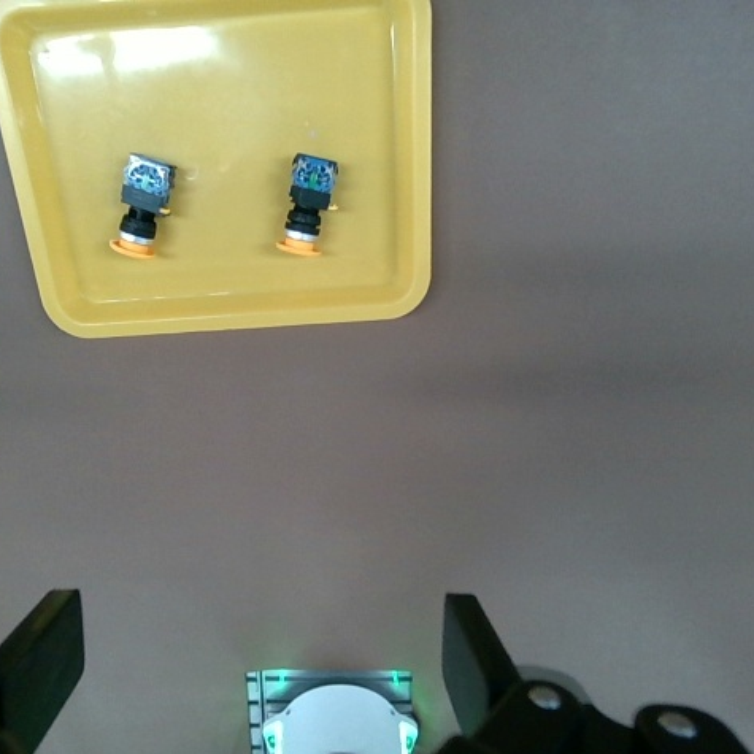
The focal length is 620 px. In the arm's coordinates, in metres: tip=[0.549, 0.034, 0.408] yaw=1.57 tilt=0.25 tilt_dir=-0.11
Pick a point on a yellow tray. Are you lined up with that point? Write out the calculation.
Yellow tray: pixel (219, 88)
Spot straight below the gripper: (305, 286)
Gap right in the picture ≈ -0.066 m
Gap up in the picture ≈ 0.163 m
Picture right, in the arm's axes = (cos(yaw), sin(yaw)) = (cos(1.57), sin(1.57)) = (0.001, 1.000)
Picture up, in the arm's axes = (-sin(yaw), cos(yaw)) = (-1.000, 0.001)
Move = gap right · picture right + gap up · picture up = -0.066 · (0.001, 1.000) + 0.163 · (-1.000, 0.001) = (-0.163, -0.066) m
Goal = tip + move = (0.549, 0.034) + (-0.163, -0.066) = (0.386, -0.032) m
Distance to move = √((-0.163)² + (-0.066)²) = 0.176 m
Lined up (within 0.02 m)? 0.176 ≥ 0.02, so no
